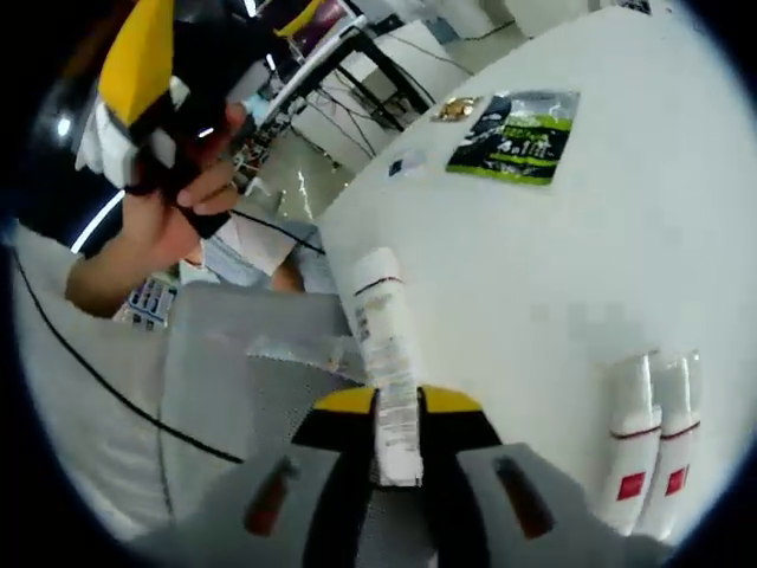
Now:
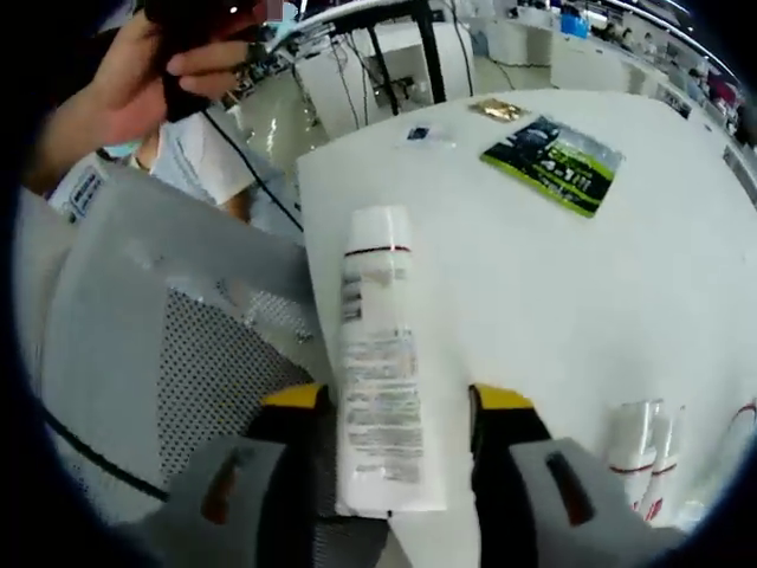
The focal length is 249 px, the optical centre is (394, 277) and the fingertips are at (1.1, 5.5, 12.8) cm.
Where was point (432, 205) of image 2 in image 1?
[414, 231]
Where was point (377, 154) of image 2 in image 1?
[369, 200]
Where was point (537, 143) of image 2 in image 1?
[492, 129]
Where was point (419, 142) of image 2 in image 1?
[397, 175]
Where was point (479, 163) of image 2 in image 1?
[446, 175]
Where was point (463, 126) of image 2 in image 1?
[429, 142]
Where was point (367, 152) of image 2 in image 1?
[361, 201]
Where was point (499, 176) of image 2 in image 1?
[464, 180]
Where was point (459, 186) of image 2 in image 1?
[432, 205]
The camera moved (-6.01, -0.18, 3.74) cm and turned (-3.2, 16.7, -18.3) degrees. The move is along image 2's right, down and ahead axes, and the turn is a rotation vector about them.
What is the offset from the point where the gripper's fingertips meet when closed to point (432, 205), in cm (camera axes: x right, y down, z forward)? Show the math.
In image 1: (414, 231)
Lens distortion: small
Without the rotation = (414, 231) rotated by (3.2, -16.7, 18.3) degrees = (358, 213)
Shift in x = 358 − 432 = -74 px
Pixels from centre = 358 − 394 = -36 px
Depth = (focal length × move right − pixels from centre × move ahead) ÷ shift = (249 × (-6.01) − (-36) × 3.74) ÷ (-74) = (-1496.49 − (-134.64)) ÷ (-74) = -1361.85 ÷ (-74) = 18.4 cm
Right of the camera ≈ 2.9 cm
Down from the camera ≈ -5.6 cm
From the fingertips = (right, down, depth) − fingertips = (2.9, -5.6, 18.4) − (1.1, 5.5, 12.8) = (1.8, -11.1, 5.6) cm
Between the fingers? no
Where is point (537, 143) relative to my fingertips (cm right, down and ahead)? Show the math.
In image 1: (492, 129)
Lens distortion: too large to triangulate
Depth ≈ 19.5 cm
Right of the camera ≈ 14.5 cm
Down from the camera ≈ -13.6 cm
From the fingertips = (right, down, depth) − fingertips = (14.5, -13.6, 19.5) − (1.1, 5.5, 12.8) = (13.4, -19.1, 6.7) cm
Between the fingers? no
